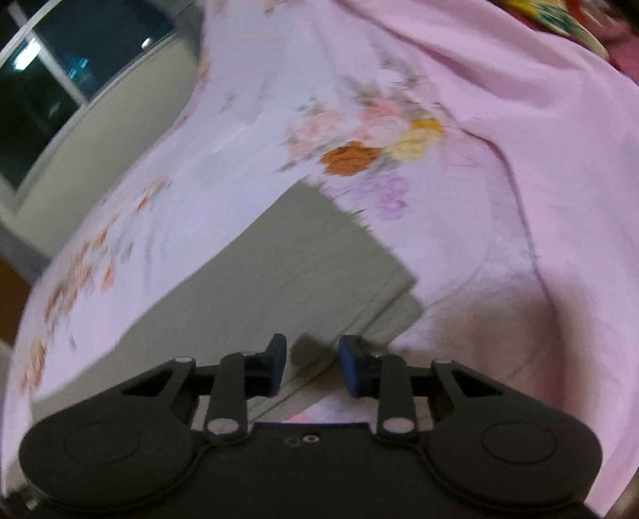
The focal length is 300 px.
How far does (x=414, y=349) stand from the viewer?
0.153 m

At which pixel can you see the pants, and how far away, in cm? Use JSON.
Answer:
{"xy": [320, 260], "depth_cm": 20.7}

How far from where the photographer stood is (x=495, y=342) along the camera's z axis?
133mm

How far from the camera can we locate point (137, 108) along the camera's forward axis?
55.03 inches

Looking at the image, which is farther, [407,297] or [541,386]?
[407,297]

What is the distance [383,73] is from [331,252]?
0.745ft

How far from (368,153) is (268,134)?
0.183 meters

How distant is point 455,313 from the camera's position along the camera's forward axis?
0.508ft

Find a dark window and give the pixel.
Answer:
(60,80)

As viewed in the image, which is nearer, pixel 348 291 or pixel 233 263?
pixel 348 291

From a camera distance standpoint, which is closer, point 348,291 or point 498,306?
point 498,306

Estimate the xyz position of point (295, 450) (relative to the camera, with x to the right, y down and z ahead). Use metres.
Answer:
(-0.004, 0.035, 0.051)

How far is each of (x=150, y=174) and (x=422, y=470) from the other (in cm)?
78.6

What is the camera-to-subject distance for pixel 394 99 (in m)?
0.272

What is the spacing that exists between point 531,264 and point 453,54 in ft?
0.721

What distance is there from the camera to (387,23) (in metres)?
0.225

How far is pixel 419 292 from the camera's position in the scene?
172mm

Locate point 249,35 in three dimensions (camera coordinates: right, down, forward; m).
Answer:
(-0.108, -0.399, 0.376)

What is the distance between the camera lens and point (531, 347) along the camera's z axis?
120 mm
